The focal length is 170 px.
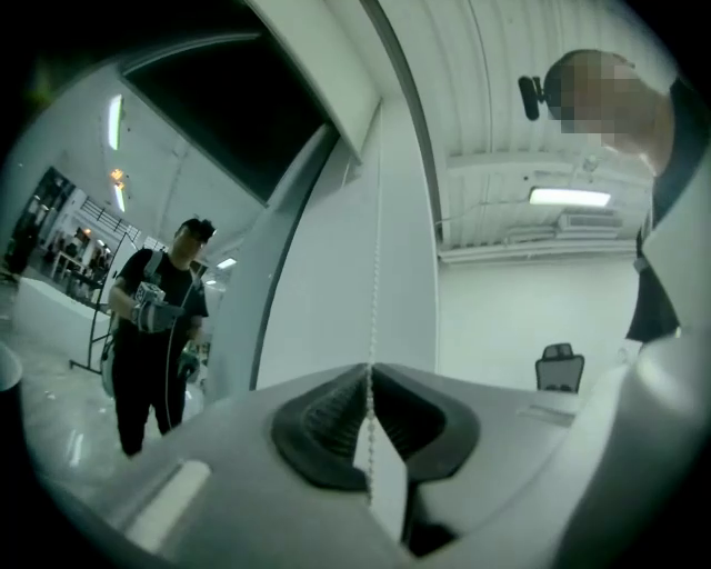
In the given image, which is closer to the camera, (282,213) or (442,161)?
(282,213)

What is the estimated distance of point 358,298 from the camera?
0.27 meters

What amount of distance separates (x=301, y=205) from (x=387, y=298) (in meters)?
0.43

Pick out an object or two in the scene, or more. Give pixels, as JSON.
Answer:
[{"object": "chain", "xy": [376, 245]}]

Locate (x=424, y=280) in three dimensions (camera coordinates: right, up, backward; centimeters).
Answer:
(9.3, 0.3, -23.9)

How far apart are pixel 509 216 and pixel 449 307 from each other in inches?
59.51

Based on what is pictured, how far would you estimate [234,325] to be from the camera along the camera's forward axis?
0.42 meters

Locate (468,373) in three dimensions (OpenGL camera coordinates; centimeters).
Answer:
(141.7, -122.4, -185.3)

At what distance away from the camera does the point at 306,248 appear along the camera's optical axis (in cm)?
38.9

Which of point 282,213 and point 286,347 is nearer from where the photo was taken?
point 286,347

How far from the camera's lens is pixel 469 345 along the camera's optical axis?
6.487ft

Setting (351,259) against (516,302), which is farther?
(516,302)

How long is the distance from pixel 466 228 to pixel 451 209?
0.47m

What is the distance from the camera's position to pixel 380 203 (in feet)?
1.11

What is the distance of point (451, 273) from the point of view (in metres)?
2.42

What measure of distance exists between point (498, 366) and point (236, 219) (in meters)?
4.56

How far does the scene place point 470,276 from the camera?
2284 mm

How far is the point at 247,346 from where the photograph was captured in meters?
0.36
